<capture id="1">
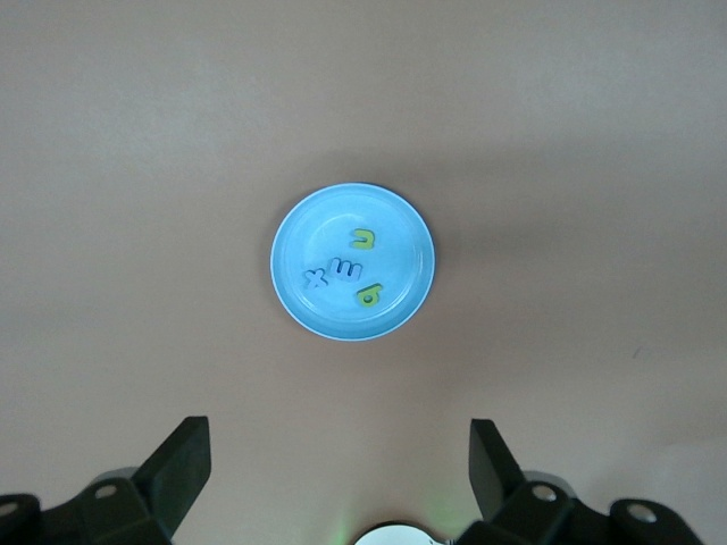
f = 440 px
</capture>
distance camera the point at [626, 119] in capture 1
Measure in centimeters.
54 cm, roughly.
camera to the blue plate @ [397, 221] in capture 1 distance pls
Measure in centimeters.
I'd estimate 55 cm.
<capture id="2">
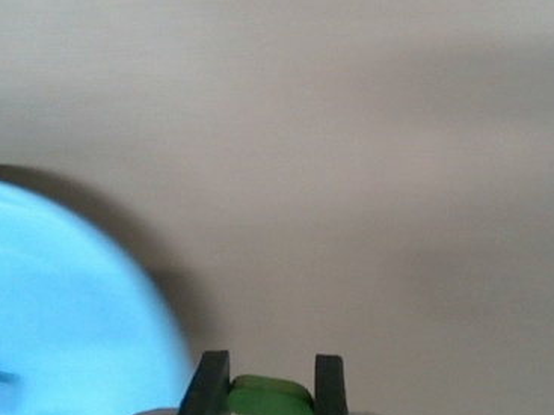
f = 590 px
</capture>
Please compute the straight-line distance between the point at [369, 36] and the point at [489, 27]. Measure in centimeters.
Around 5 cm.
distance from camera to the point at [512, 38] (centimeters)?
23 cm.
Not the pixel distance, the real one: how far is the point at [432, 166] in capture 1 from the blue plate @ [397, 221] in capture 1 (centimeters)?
Straight line: 8 cm.
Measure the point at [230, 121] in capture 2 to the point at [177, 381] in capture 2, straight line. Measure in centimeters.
Roughly 11 cm.
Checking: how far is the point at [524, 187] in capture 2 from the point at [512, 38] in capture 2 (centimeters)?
The distance is about 6 cm.
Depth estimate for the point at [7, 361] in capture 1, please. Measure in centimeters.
The point at [7, 361] in capture 1 sits about 56 cm away.
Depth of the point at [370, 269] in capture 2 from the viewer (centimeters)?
Its depth is about 26 cm.
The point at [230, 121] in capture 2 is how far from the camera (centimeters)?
I'd estimate 25 cm.
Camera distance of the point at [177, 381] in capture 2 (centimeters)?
Looks like 26 cm.
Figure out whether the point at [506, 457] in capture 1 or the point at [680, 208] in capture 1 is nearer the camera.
The point at [506, 457] in capture 1, it seems.
